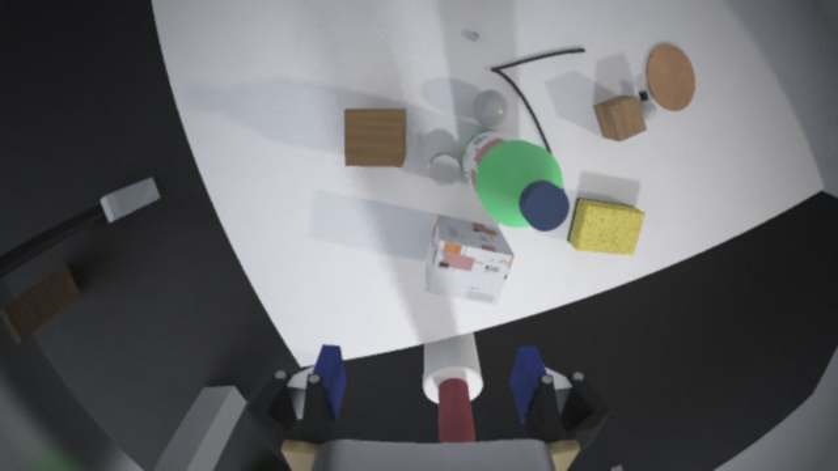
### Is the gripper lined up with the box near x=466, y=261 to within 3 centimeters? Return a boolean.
False

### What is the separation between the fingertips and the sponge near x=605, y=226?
Close to 31.2 centimeters.

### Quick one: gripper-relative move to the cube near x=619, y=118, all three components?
21.2 centimeters to the right, 11.9 centimeters up and 21.5 centimeters forward.

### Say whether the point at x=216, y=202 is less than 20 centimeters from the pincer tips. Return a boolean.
False

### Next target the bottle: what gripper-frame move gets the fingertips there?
Head 5.8 centimeters to the right, 6.9 centimeters up and 10.0 centimeters forward.

